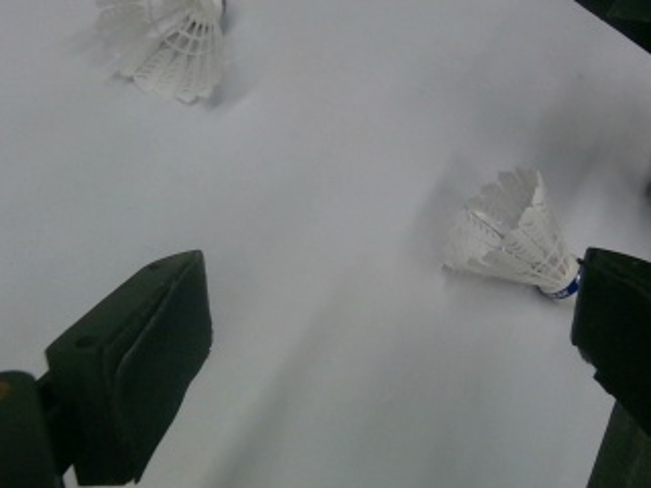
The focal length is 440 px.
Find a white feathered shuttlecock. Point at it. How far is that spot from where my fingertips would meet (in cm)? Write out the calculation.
Where the fingertips would meet: pixel (386, 273), depth ≈ 11.4 cm
White feathered shuttlecock: pixel (163, 33), depth ≈ 25.3 cm
Forward = object depth - fingertip depth = 25.3 - 11.4 = 13.9 cm
Right of the fingertips ≈ -11.6 cm
Down from the fingertips ≈ -12.9 cm
Straight-line distance = sqrt(forward^2 + right^2 + down^2) = sqrt(13.9^2 + (-11.6)^2 + (-12.9)^2) = 22.2 cm
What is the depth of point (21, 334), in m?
0.180
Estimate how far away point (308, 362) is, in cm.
20.5
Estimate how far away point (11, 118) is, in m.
0.215
